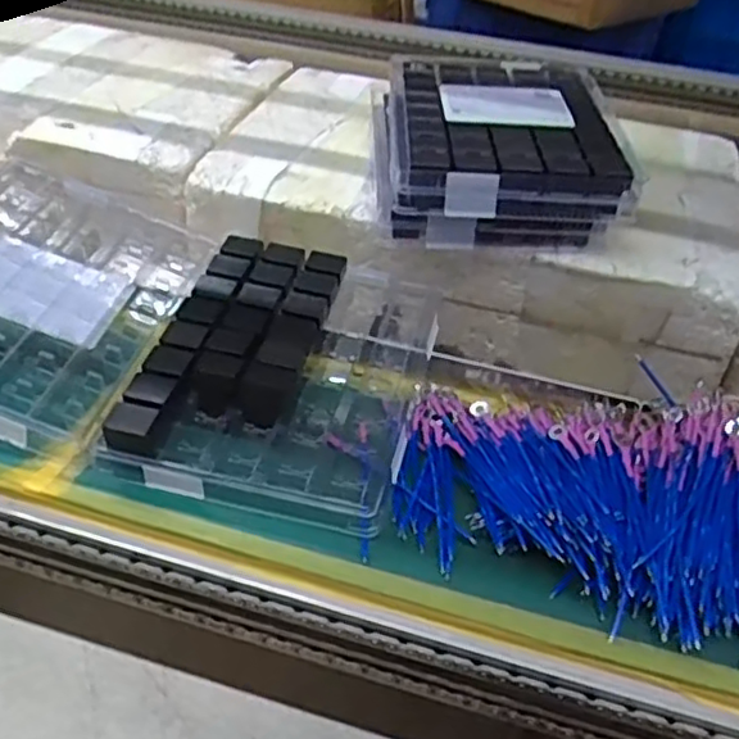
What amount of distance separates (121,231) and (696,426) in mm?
428

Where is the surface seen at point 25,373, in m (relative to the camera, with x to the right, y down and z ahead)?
(-0.214, 0.003, 0.474)

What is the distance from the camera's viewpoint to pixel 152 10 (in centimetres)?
141.6

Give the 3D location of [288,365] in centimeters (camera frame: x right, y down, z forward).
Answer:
(-5.1, -0.3, 47.4)

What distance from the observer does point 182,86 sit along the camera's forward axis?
2.554ft

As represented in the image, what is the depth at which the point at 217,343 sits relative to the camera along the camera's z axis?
483mm

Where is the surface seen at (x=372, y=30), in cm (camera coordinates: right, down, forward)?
(0.5, -56.3, 126.6)

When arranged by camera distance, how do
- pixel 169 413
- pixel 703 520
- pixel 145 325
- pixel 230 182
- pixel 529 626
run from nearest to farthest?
1. pixel 529 626
2. pixel 703 520
3. pixel 169 413
4. pixel 145 325
5. pixel 230 182

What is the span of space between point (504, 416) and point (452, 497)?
0.274 ft

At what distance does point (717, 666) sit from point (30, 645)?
1.312 feet

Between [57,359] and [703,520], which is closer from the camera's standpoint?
[703,520]

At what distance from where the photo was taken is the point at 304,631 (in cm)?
40.8

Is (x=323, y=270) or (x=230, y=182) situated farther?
(x=230, y=182)

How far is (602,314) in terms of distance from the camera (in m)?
0.59

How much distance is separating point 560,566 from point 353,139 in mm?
442

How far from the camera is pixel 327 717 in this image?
0.46 meters

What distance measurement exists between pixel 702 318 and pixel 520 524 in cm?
25.2

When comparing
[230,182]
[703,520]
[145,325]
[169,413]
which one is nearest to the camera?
[703,520]

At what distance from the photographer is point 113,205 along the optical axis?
587 millimetres

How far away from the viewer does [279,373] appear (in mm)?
470

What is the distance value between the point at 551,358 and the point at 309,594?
314 mm

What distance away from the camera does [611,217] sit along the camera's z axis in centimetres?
55.4
